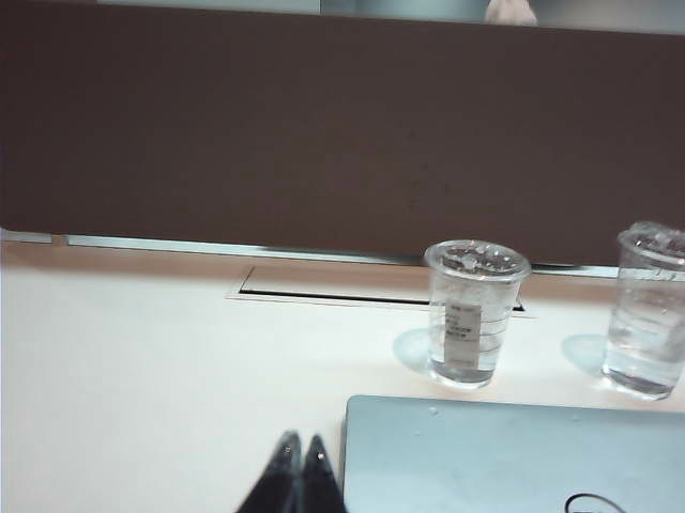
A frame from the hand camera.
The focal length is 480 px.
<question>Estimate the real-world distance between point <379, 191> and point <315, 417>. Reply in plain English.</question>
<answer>The Euclidean distance from point <379, 191> to point <315, 417> measures 38.9 cm.</answer>
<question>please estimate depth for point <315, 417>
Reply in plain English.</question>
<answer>Point <315, 417> has a depth from the camera of 41.9 cm.</answer>
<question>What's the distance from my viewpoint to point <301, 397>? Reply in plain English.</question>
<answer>From the lens, point <301, 397> is about 44.4 cm away.</answer>
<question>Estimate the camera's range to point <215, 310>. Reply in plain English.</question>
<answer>From the lens, point <215, 310> is about 59.3 cm away.</answer>
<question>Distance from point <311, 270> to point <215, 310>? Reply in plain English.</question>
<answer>Point <215, 310> and point <311, 270> are 17.8 cm apart.</answer>
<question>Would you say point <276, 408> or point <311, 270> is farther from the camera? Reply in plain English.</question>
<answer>Checking point <276, 408> against point <311, 270>, the farther from the camera turns out to be point <311, 270>.</answer>
